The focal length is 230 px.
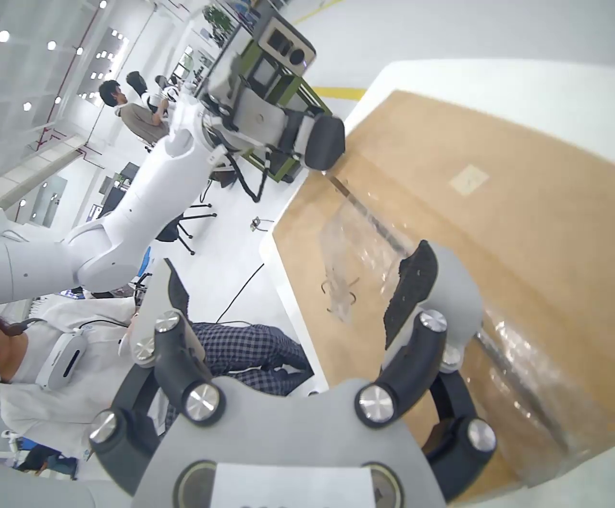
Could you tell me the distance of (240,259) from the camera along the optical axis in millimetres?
2097

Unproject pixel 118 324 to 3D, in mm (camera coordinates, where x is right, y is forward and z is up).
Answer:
(-609, 759, -262)

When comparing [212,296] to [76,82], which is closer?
[212,296]

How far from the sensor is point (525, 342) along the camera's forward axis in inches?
4.18

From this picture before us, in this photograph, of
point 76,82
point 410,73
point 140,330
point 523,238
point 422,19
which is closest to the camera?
point 140,330

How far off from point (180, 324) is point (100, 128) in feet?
21.386

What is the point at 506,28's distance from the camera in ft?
3.327

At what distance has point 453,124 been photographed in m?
0.188

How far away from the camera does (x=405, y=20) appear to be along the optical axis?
165.2 cm

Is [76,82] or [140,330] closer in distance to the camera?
[140,330]

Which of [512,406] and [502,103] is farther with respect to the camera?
[502,103]

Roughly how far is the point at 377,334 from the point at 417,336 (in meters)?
0.113

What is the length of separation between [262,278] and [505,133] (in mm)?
1702

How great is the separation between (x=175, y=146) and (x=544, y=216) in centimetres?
39.8

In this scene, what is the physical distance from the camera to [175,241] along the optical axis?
354.4cm

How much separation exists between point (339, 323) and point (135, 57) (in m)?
6.584

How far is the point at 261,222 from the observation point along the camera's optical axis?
6.920 feet

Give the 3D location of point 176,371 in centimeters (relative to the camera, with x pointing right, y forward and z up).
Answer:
(-3.4, 6.3, -3.4)

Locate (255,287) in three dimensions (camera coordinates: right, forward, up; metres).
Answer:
(-0.336, 1.784, -0.314)

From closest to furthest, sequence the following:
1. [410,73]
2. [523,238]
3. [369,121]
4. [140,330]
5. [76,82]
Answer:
[140,330], [523,238], [369,121], [410,73], [76,82]

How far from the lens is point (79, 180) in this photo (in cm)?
437.6

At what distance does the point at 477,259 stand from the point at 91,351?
3.161ft

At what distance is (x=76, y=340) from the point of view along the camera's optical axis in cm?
63.1
